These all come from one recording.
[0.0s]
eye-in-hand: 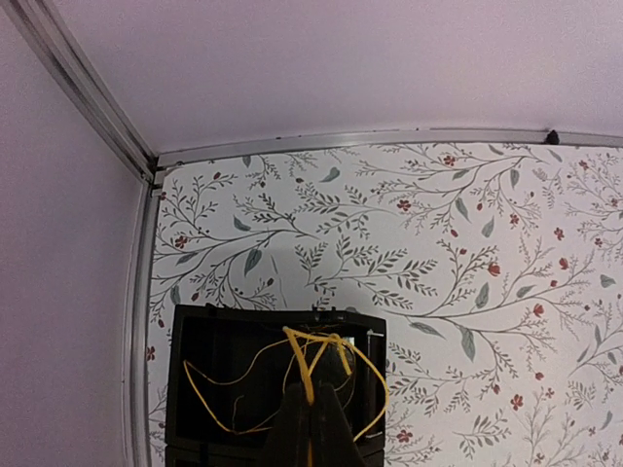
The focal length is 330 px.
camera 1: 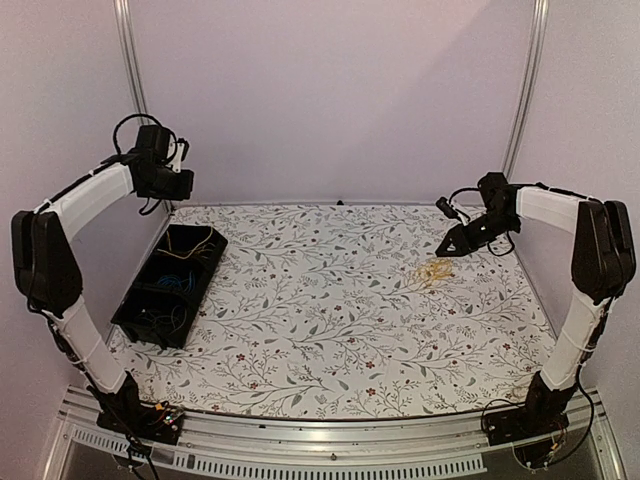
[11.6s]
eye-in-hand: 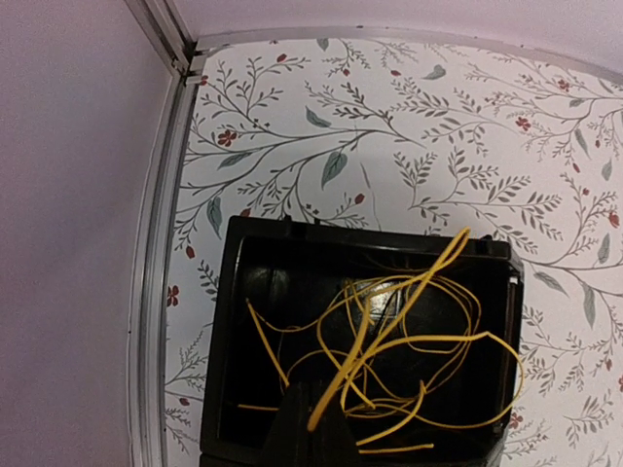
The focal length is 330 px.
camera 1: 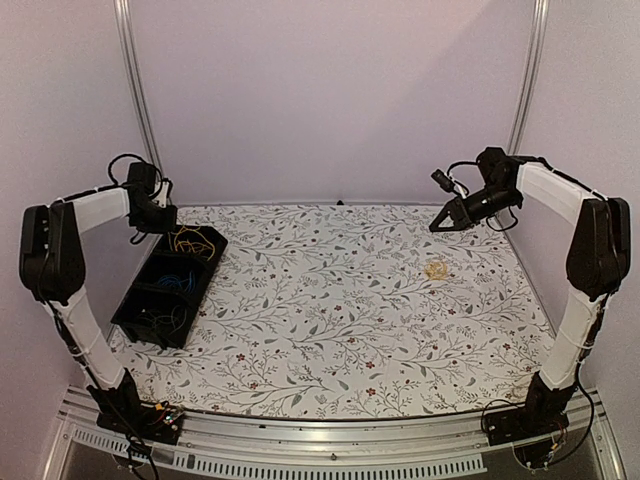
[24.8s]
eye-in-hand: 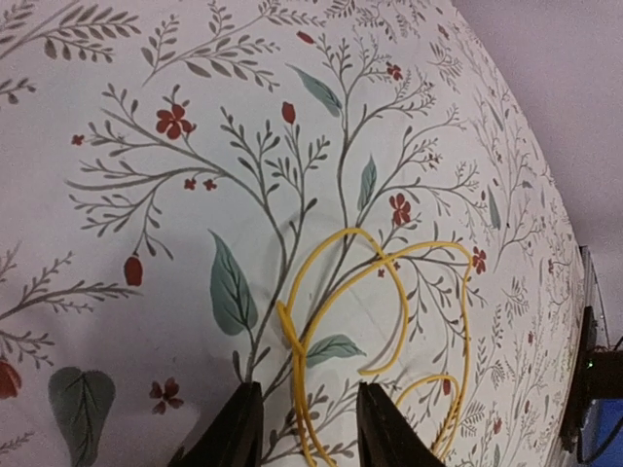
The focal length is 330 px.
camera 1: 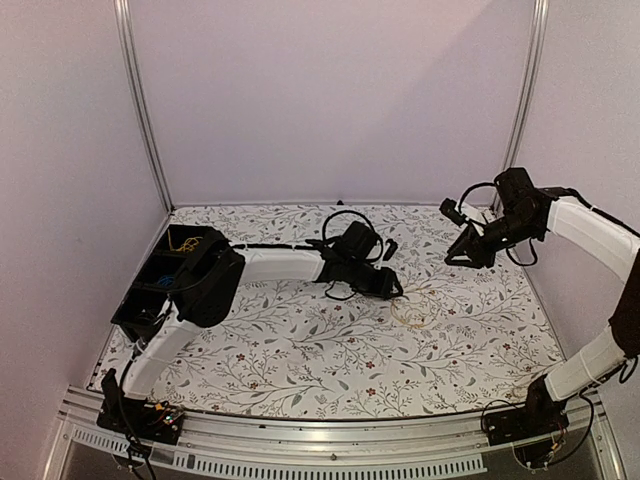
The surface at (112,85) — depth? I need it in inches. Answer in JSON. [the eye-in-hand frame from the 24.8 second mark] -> {"estimate_in": 3.6}
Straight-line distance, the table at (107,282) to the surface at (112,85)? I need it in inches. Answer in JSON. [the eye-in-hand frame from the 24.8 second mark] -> {"estimate_in": 2.6}
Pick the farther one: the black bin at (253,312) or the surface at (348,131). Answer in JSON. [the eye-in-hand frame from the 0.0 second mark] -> {"estimate": "surface at (348,131)"}
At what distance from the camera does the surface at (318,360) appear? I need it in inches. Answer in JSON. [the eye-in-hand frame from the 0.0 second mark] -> {"estimate_in": 11.7}
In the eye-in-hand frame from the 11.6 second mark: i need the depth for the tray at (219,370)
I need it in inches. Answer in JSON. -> {"estimate_in": 5.5}
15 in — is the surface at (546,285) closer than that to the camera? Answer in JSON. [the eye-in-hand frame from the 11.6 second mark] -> {"estimate": true}
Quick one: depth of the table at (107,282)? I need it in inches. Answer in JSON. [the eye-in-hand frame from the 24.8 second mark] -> {"estimate_in": 3.2}
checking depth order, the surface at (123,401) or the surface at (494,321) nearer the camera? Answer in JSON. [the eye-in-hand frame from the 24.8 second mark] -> {"estimate": "surface at (123,401)"}
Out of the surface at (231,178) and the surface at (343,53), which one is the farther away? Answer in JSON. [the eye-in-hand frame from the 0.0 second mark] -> {"estimate": "surface at (231,178)"}
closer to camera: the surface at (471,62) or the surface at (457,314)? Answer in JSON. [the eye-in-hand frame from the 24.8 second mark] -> {"estimate": "surface at (457,314)"}
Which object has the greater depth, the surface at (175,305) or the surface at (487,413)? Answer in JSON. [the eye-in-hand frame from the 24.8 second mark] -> {"estimate": "surface at (487,413)"}
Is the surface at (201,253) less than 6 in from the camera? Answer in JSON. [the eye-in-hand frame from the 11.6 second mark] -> {"estimate": false}
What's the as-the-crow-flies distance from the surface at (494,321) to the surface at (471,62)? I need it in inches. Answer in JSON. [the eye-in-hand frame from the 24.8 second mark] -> {"estimate_in": 9.3}
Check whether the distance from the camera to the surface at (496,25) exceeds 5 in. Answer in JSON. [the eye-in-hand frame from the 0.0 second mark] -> {"estimate": true}
